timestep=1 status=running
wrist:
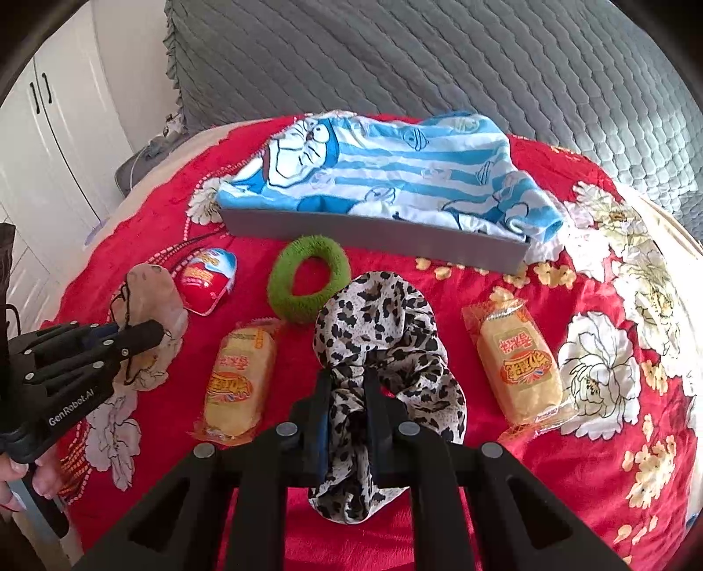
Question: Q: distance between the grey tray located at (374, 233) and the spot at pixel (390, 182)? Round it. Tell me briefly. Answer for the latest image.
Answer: Best guess: 4 in.

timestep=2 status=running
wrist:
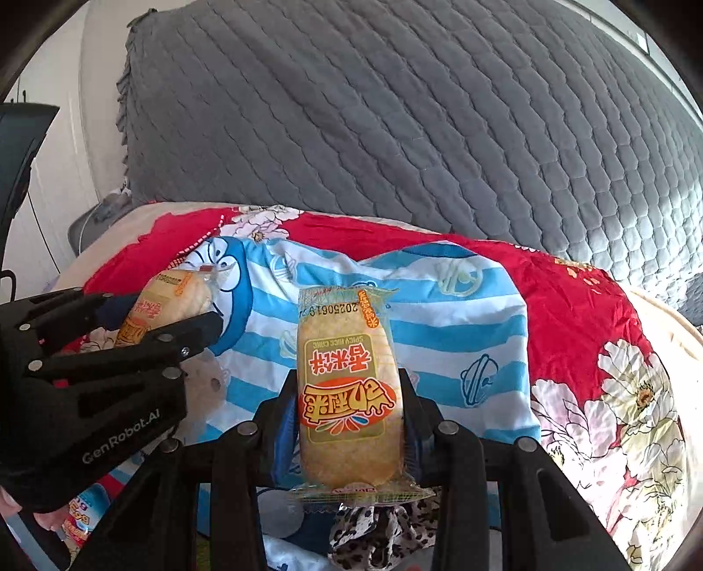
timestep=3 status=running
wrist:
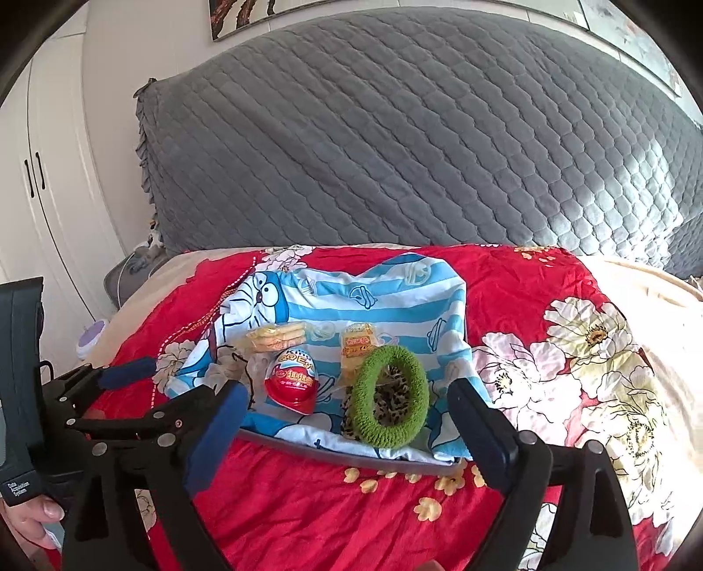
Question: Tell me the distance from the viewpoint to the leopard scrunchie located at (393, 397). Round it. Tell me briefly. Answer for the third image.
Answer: The depth is 9 in.

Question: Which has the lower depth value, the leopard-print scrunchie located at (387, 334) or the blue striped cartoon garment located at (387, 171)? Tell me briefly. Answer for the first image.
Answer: The leopard-print scrunchie.

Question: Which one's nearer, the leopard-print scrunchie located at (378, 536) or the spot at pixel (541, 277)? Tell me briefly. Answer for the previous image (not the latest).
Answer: That's the leopard-print scrunchie located at (378, 536).

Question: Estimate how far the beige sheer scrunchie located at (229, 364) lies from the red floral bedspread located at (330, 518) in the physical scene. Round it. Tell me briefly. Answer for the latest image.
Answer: The distance is about 8 in.

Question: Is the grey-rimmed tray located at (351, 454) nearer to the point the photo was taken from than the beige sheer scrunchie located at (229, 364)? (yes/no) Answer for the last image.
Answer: Yes.

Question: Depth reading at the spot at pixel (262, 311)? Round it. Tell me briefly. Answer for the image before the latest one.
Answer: Somewhere near 10 in.

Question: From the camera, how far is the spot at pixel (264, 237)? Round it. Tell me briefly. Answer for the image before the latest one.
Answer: 14 in or so.

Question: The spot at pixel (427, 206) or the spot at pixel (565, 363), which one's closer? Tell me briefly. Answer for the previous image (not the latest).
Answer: The spot at pixel (565, 363) is nearer the lens.

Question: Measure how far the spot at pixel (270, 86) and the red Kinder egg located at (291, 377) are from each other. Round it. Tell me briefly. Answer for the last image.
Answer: 24 in

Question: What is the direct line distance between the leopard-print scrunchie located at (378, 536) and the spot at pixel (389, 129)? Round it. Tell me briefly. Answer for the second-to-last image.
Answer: ~18 in

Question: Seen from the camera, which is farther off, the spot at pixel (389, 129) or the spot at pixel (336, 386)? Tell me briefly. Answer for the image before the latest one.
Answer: My answer is the spot at pixel (389, 129).

